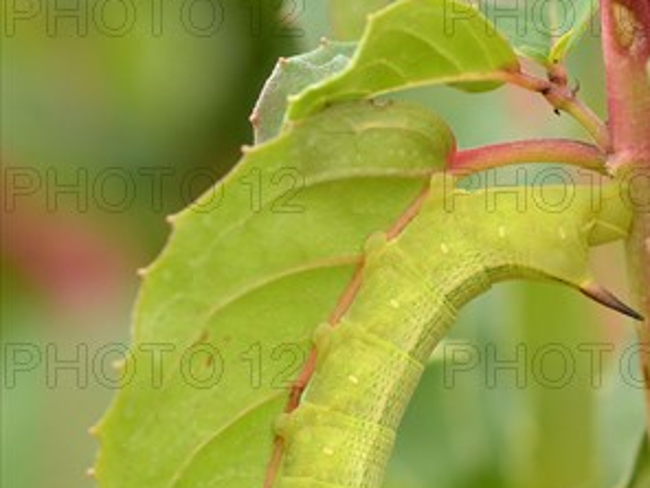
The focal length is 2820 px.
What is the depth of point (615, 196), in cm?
28.0
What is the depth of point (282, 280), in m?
0.281
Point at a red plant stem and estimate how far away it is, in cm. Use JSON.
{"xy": [528, 154], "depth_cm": 28.1}
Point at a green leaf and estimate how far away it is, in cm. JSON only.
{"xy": [233, 403], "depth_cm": 28.3}
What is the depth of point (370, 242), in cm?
28.3
